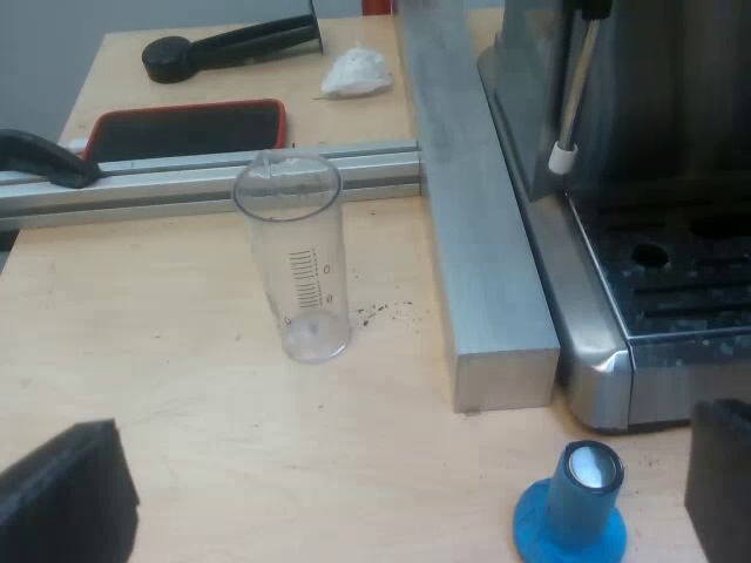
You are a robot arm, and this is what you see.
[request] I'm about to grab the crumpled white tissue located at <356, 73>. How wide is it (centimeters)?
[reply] 5.1 cm
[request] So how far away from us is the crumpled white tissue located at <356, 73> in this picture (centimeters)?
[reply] 58.7 cm
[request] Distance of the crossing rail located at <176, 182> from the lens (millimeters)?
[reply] 486 mm
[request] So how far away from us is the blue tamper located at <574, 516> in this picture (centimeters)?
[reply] 29.3 cm
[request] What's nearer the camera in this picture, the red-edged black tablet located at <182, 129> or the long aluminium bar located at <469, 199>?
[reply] the long aluminium bar
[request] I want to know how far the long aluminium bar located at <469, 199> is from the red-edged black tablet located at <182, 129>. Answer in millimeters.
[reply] 255 mm
